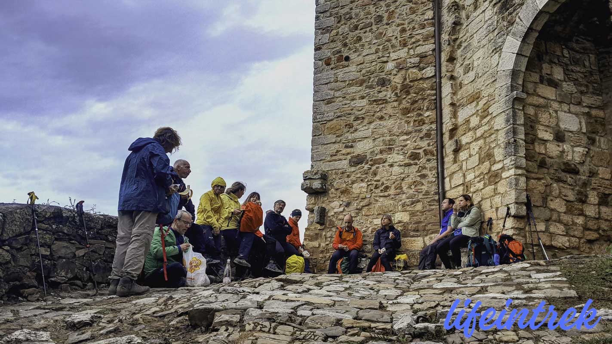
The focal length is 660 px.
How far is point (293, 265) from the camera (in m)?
9.227
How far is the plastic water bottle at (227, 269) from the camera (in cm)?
793.4
